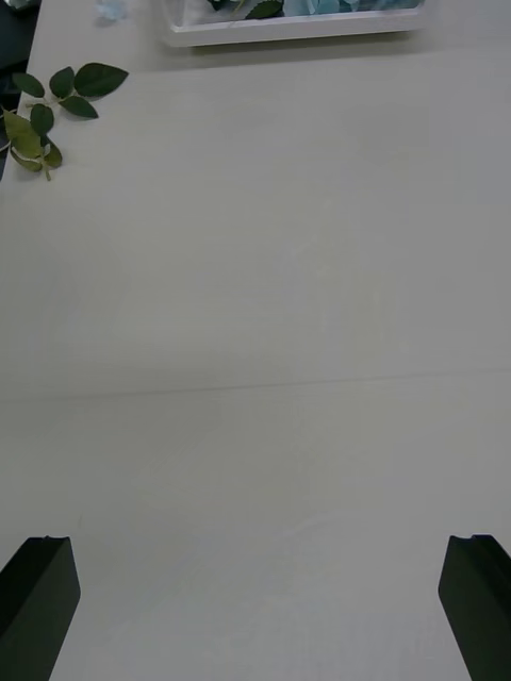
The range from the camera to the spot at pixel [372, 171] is 48.9 cm.
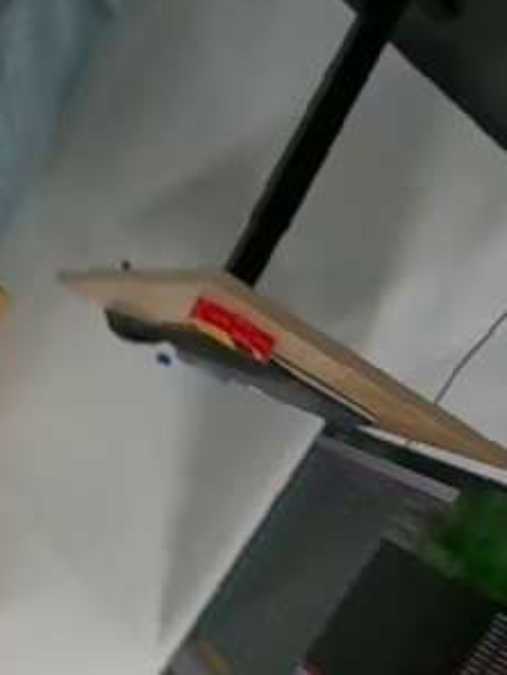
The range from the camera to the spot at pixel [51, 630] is 161.4 cm.
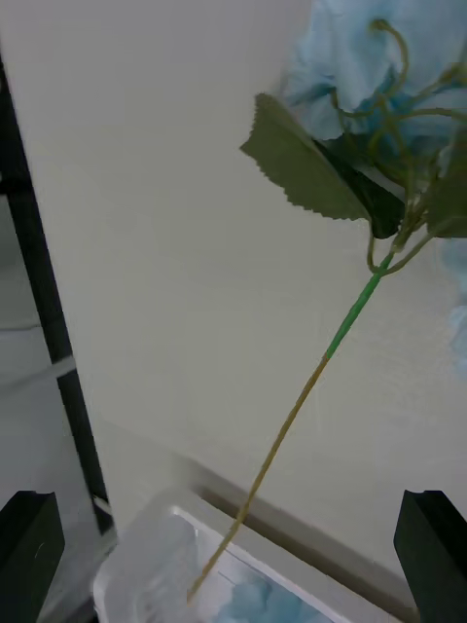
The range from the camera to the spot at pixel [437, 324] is 20.2 cm.
